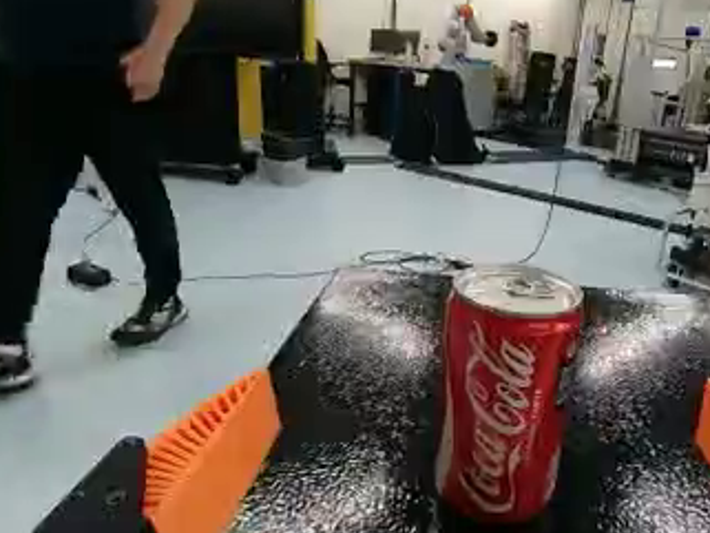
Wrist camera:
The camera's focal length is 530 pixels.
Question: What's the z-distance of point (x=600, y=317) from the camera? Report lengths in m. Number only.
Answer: 0.43

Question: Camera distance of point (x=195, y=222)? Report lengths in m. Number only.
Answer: 3.47

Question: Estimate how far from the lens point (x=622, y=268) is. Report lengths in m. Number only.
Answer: 2.86

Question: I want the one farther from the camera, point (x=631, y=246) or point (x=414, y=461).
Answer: point (x=631, y=246)

